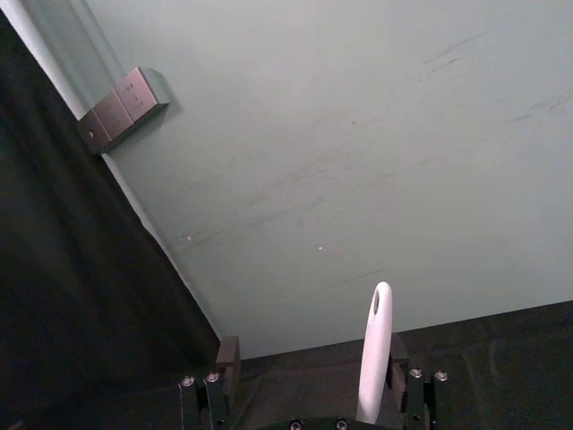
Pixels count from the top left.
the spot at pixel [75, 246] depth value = 870 mm.
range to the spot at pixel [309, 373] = 442 mm.
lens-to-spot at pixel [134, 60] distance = 802 mm.
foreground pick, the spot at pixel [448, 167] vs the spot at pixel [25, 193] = The spot at pixel [448, 167].
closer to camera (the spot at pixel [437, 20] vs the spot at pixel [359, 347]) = The spot at pixel [359, 347].
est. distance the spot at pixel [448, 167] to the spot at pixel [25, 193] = 930 mm.
